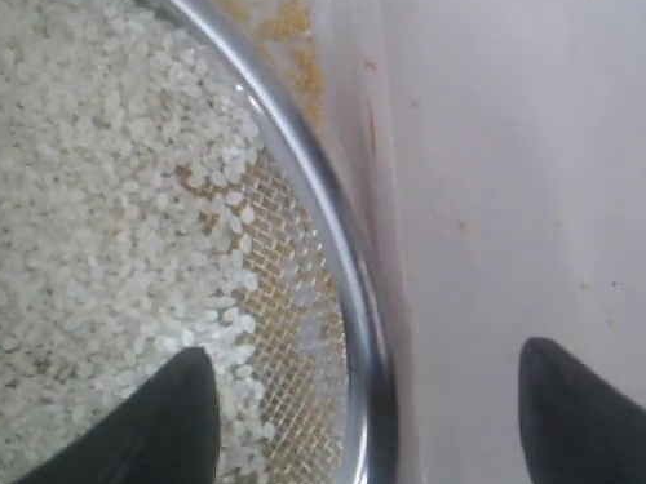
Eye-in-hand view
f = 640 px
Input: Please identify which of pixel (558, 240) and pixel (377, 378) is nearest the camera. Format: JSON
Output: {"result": "pixel (377, 378)"}
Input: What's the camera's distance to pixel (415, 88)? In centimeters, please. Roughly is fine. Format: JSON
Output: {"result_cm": 16}
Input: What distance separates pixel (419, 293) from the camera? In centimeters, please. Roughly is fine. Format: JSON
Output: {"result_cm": 17}
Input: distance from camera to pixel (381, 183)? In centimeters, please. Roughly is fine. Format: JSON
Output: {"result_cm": 16}
